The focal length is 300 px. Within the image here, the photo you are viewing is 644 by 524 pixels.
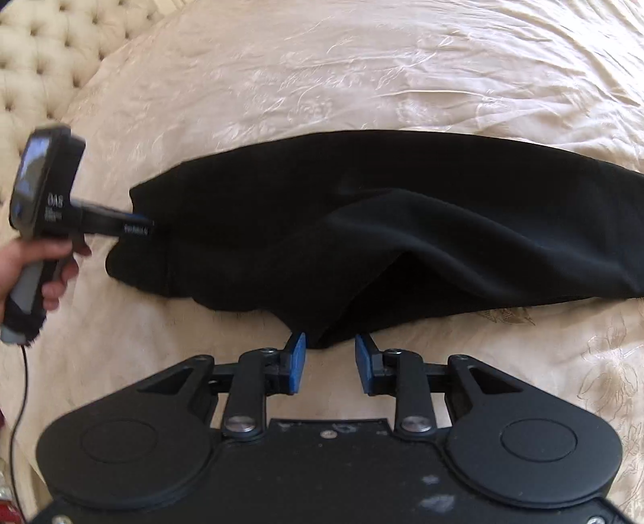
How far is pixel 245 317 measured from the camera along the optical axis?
0.23m

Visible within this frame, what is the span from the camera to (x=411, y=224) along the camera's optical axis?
0.572ft

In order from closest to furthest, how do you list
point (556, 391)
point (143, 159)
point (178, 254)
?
point (556, 391)
point (178, 254)
point (143, 159)

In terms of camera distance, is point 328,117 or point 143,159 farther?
point 143,159

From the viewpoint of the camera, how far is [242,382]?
0.244 feet

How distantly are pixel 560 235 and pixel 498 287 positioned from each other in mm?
70

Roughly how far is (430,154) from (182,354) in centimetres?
26.8

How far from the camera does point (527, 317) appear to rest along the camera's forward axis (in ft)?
0.55

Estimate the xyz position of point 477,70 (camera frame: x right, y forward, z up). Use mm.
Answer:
(175, 264, 232)

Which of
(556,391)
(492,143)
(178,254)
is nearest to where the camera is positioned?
(556,391)

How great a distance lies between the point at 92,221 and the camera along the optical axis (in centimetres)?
21.2

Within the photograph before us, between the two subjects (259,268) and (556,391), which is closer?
(556,391)

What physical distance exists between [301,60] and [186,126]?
0.20m

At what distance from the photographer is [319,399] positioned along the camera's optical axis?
7.28 inches

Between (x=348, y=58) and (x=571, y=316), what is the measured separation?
392 millimetres

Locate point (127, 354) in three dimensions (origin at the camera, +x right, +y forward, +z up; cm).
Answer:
(-21.4, 25.4, -9.2)

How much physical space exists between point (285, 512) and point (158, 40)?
1013 mm

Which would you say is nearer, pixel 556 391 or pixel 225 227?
pixel 556 391

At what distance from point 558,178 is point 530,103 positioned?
4.48 inches

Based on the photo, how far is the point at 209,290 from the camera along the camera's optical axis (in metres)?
0.23

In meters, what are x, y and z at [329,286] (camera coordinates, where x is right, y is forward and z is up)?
(0.000, 0.162, -0.010)

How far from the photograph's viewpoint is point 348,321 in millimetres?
190

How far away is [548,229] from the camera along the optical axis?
0.570ft
